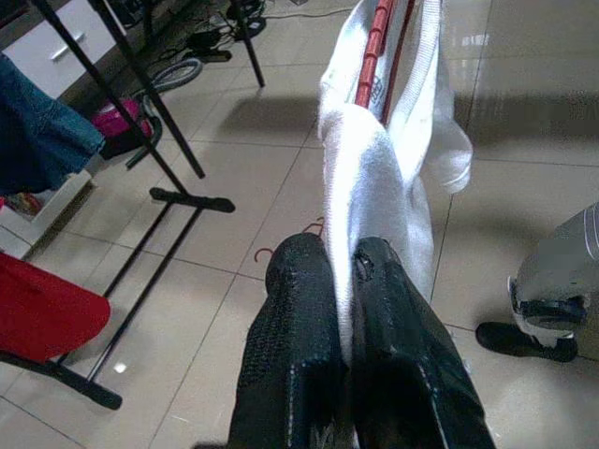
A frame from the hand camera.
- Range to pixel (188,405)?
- Close to 91.1 cm.
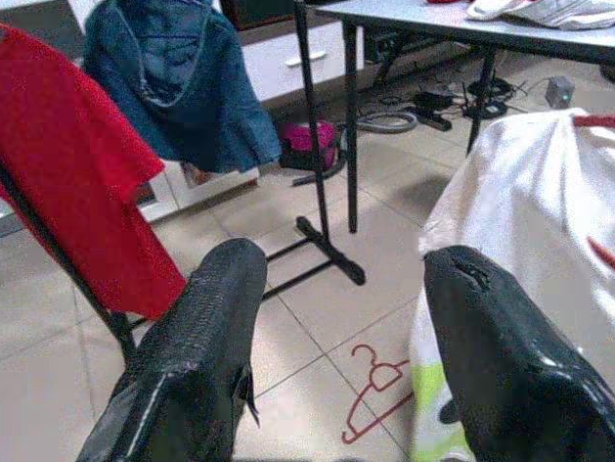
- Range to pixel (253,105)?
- Close to 77.7 cm.
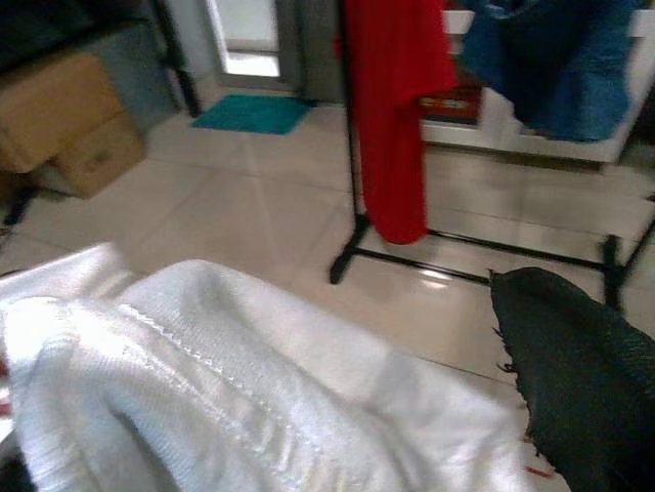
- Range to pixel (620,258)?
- Close to 100.2 cm.
